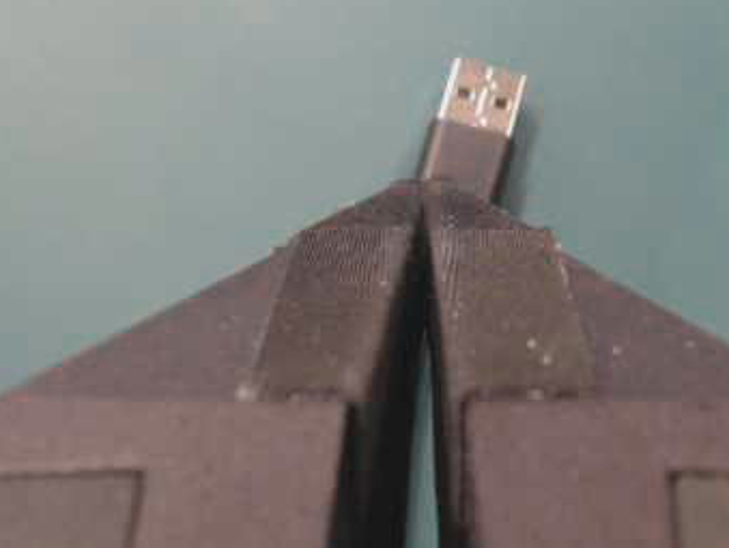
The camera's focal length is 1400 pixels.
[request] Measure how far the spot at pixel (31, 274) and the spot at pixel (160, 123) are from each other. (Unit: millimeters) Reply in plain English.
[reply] Best guess: 32 millimeters.
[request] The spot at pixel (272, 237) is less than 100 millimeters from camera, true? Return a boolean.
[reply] false
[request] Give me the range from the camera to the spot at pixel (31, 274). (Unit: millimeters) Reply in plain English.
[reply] 210 millimeters or so.
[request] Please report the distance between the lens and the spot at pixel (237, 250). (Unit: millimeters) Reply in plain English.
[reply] It's about 213 millimeters away.
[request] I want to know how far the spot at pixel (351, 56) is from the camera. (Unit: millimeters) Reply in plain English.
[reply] The depth is 230 millimeters.
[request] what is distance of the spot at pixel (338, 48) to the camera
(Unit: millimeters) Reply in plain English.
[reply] About 231 millimeters from the camera.
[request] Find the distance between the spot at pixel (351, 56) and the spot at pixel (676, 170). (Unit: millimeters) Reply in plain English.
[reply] They're about 56 millimeters apart.
